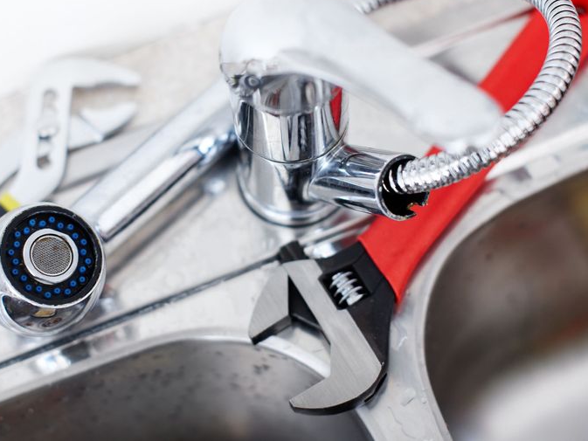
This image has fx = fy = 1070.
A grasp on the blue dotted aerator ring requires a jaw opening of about 1.7 in.
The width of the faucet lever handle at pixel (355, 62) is 1.8 in.
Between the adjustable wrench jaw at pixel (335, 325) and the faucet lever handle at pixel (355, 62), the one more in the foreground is the faucet lever handle.
